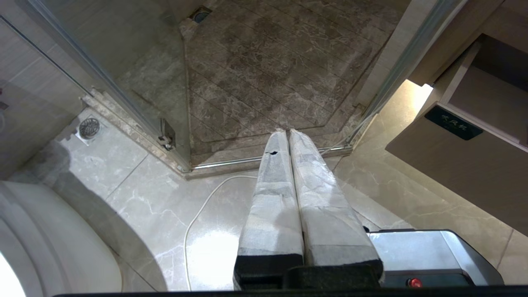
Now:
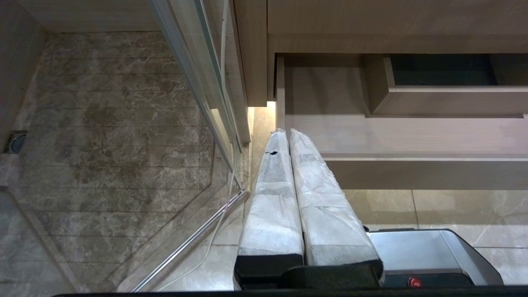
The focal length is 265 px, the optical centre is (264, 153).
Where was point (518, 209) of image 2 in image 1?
out of view
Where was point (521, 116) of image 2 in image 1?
out of view
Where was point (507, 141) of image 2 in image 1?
out of view
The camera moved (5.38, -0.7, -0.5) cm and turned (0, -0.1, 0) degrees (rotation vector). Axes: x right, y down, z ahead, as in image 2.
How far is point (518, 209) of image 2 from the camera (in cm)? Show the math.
In image 1: out of view, so can't triangulate
Depth ≈ 91.0 cm
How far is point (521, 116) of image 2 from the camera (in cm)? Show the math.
In image 1: out of view, so can't triangulate
Depth ≈ 74.4 cm
